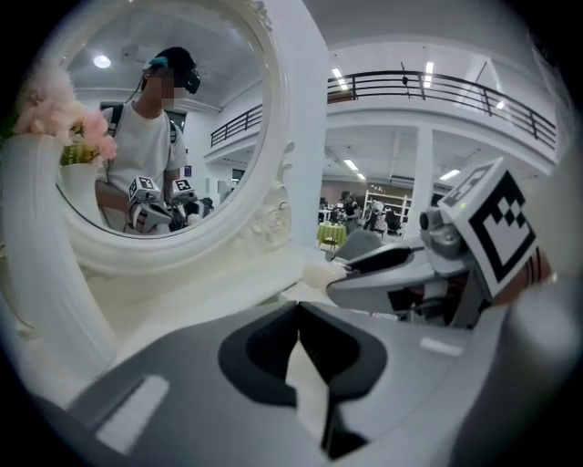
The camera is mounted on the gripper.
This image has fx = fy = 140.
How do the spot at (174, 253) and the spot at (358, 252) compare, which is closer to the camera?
The spot at (174, 253)
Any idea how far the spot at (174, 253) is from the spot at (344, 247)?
1123 millimeters
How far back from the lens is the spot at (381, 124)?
1656 millimeters
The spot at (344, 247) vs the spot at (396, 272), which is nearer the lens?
The spot at (396, 272)
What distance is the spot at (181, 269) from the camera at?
195 millimeters
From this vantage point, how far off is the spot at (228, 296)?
214 millimeters
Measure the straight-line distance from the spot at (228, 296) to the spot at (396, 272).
246 millimeters
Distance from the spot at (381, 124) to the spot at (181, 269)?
2821 millimeters
